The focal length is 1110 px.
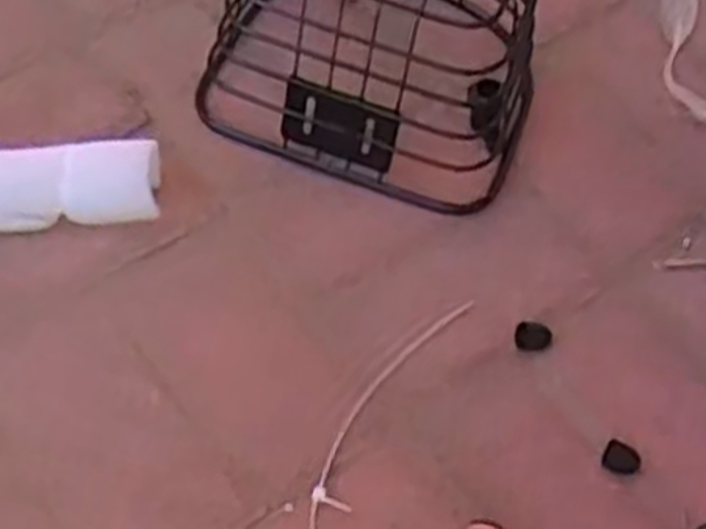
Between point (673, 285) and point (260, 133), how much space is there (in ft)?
1.034

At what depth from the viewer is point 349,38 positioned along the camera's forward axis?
730mm

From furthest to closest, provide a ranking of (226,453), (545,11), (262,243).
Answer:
(545,11)
(262,243)
(226,453)

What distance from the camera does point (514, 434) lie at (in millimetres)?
711

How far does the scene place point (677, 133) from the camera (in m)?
0.837

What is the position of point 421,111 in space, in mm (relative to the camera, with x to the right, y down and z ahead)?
(47, -104, 757)

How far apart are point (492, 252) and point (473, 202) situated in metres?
0.041

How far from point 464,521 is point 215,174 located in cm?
30.6

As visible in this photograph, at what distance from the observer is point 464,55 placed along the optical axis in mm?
716

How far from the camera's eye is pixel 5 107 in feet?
2.703

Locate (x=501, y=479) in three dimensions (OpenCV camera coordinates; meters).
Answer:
(0.093, 0.135, 0.696)

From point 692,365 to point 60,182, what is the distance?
1.450 feet

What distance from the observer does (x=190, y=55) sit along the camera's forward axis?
2.856 feet

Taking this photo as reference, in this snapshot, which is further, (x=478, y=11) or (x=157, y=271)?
(x=478, y=11)

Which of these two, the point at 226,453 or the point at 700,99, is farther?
the point at 700,99

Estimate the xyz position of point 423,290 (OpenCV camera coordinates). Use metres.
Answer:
(0.048, 0.018, 0.757)

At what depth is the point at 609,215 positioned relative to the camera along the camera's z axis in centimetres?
80.5

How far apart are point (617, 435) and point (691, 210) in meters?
0.196

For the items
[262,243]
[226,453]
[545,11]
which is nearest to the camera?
[226,453]

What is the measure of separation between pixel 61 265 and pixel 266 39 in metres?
0.208

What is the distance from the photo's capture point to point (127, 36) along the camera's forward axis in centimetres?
86.9

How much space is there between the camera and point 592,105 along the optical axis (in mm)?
847

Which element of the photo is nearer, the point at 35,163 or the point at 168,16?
the point at 35,163
